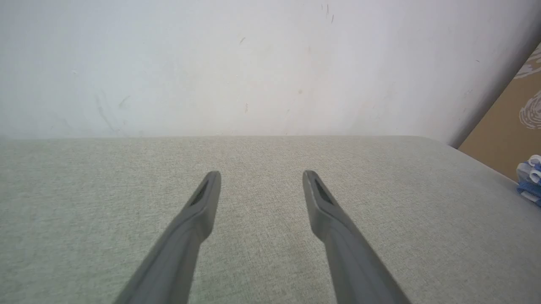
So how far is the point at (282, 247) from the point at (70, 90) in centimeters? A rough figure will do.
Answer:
Looks like 39 centimeters.
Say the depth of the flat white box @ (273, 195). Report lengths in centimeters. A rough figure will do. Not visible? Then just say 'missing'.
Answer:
missing
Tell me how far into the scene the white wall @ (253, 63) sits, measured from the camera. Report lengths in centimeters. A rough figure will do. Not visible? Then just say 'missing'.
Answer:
It's 40 centimeters away.
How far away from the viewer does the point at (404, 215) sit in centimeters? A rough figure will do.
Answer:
About 23 centimeters.
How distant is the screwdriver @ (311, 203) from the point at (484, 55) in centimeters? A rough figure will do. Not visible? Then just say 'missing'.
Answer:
missing
